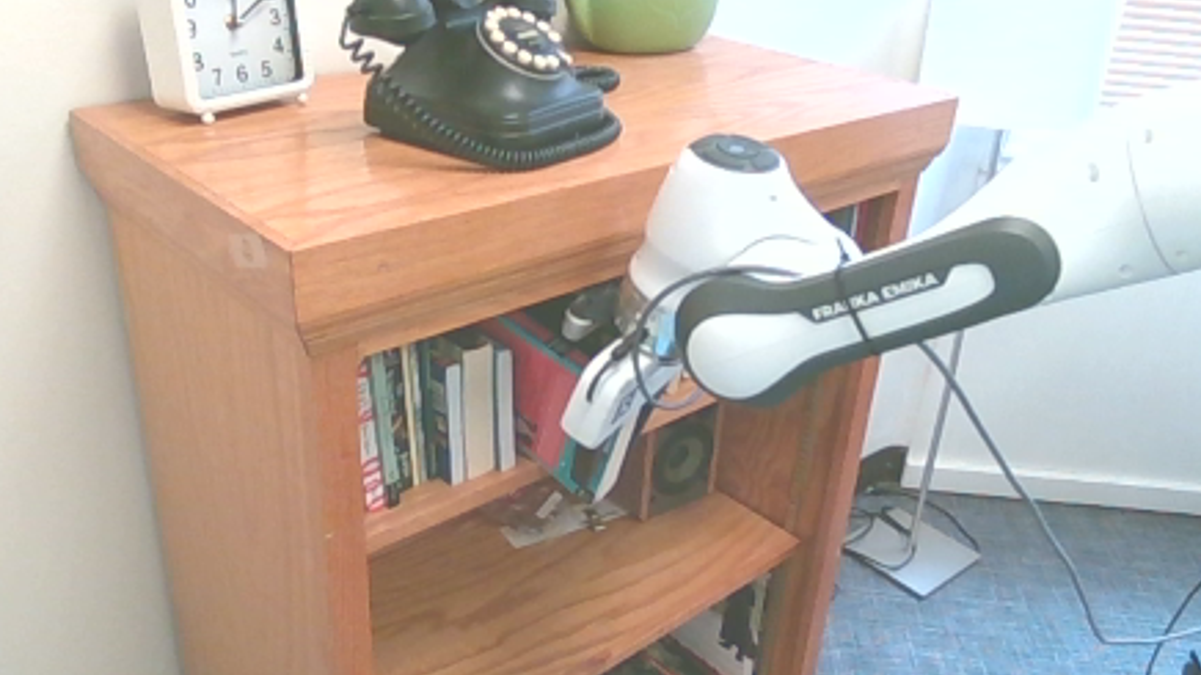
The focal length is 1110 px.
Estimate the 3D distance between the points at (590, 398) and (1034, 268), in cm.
35.5
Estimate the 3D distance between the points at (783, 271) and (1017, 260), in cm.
16.4
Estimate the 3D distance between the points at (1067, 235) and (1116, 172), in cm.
4.3
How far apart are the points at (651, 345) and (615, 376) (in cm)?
4.5
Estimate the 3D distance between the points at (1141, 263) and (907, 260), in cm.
13.1
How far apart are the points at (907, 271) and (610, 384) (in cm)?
27.1
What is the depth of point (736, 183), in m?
0.801
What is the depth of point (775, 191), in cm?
80.9
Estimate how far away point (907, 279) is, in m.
0.685
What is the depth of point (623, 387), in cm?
88.1
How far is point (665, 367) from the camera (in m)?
0.956
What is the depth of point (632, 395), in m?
0.917
